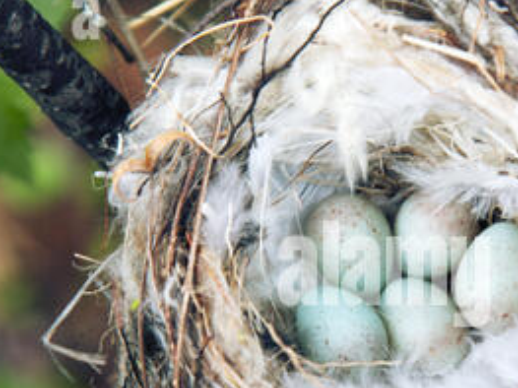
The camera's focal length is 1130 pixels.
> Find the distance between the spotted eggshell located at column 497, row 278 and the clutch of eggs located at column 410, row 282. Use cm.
1.9 cm
